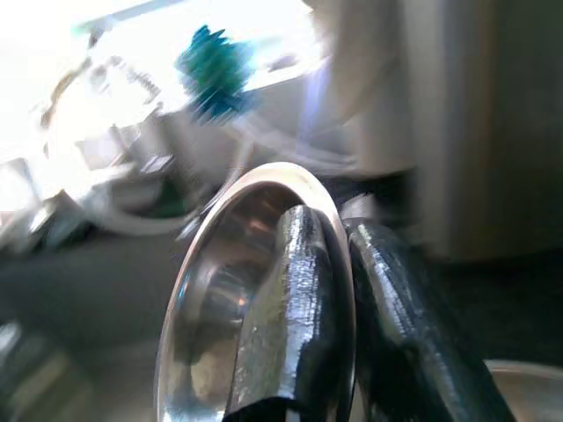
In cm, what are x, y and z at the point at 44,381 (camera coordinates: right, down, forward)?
(-33.9, 25.1, 49.3)

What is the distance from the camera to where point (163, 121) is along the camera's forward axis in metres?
0.458

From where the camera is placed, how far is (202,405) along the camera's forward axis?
0.142m

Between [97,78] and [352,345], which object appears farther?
[97,78]

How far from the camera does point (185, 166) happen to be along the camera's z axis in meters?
0.485

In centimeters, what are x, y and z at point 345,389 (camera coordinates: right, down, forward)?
(1.2, 3.5, 6.6)

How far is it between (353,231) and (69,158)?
1.624 feet

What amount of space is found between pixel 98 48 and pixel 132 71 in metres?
0.044

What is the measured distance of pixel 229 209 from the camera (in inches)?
6.13

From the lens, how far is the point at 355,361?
0.223ft

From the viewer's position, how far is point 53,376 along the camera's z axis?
0.501 m

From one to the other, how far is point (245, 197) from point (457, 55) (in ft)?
0.512

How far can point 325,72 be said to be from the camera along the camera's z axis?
0.312 m

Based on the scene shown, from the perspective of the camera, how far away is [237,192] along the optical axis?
150 millimetres

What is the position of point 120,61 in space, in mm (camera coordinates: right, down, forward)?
(-195, -174, 417)

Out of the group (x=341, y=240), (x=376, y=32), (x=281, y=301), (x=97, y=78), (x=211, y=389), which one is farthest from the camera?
(x=97, y=78)

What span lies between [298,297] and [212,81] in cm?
28.1

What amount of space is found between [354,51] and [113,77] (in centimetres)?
29.9

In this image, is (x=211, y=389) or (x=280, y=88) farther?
(x=280, y=88)

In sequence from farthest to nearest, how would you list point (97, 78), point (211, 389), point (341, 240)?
point (97, 78) → point (211, 389) → point (341, 240)

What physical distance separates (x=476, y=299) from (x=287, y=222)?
209 mm

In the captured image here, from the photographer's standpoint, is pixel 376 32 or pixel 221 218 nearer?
pixel 221 218

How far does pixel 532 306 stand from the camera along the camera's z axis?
0.220 m
